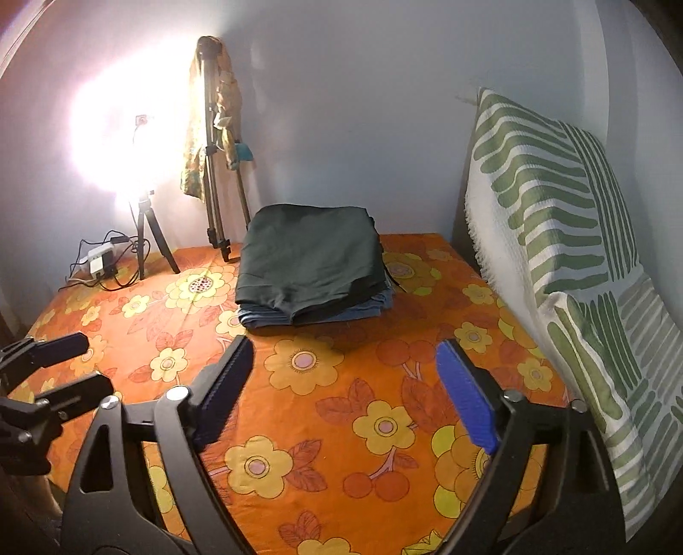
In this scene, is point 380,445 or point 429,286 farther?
point 429,286

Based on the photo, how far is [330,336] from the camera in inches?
14.83

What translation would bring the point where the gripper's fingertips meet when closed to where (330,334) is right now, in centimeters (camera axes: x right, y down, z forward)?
(-1.6, 6.0, 25.1)

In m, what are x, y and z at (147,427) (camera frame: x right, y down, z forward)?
(-0.057, 0.047, 0.051)

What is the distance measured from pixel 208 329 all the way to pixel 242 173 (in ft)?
1.198

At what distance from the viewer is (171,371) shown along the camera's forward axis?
0.300 m

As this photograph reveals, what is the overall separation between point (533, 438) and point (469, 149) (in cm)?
69.9

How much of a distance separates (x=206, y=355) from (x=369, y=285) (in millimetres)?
259

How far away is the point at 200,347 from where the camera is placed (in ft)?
1.132

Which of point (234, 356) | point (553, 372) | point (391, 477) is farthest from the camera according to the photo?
point (553, 372)

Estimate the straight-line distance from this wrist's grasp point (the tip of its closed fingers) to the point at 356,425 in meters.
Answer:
0.189

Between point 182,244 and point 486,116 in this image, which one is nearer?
point 486,116

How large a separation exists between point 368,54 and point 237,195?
1.474 ft

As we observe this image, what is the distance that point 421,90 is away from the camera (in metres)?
0.493

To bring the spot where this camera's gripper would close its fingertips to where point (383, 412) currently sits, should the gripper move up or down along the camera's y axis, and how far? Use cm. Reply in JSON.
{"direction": "down", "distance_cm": 13.0}

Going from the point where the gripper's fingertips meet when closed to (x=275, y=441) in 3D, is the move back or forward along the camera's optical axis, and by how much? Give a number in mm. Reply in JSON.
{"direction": "forward", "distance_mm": 107}

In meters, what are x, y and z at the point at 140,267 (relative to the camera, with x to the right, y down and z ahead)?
(-0.470, -0.003, 0.487)

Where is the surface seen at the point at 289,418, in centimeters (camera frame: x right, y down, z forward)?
(-5.8, 17.0, 26.2)

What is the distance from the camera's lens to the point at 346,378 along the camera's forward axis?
0.314 metres

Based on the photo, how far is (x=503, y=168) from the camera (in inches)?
18.36

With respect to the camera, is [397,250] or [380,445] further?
[397,250]

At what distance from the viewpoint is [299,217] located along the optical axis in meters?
0.537

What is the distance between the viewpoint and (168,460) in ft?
0.132

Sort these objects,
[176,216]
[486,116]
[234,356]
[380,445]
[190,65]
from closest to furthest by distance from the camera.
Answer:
[234,356], [380,445], [190,65], [486,116], [176,216]

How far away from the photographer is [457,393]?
0.282 ft

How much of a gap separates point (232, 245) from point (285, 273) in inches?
11.52

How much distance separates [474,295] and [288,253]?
35.7cm
